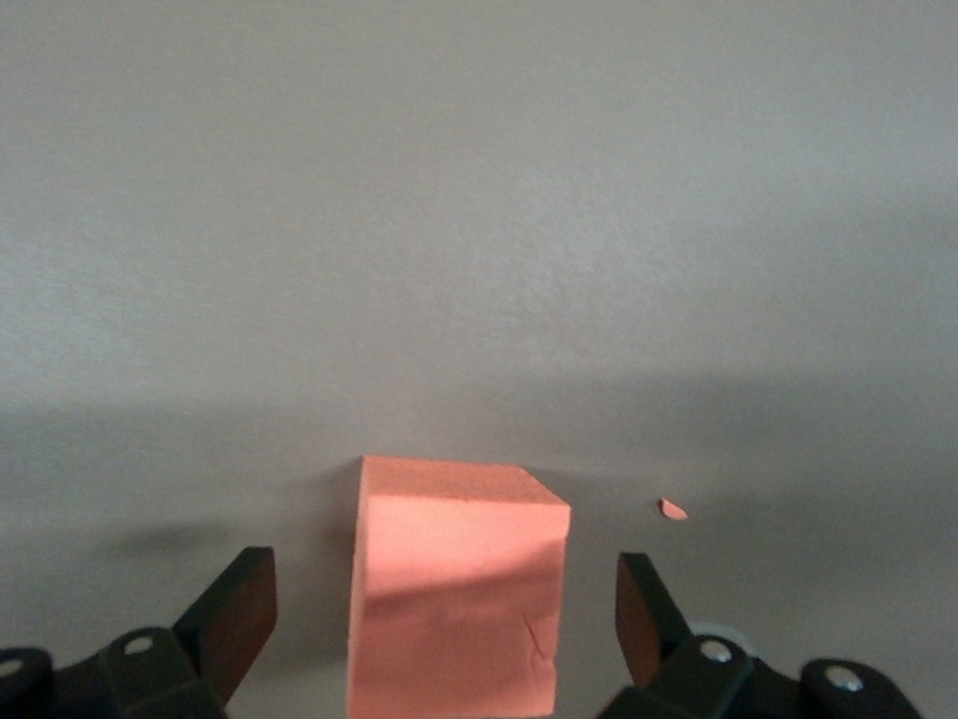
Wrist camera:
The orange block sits 24 mm from the gripper's fingertips.
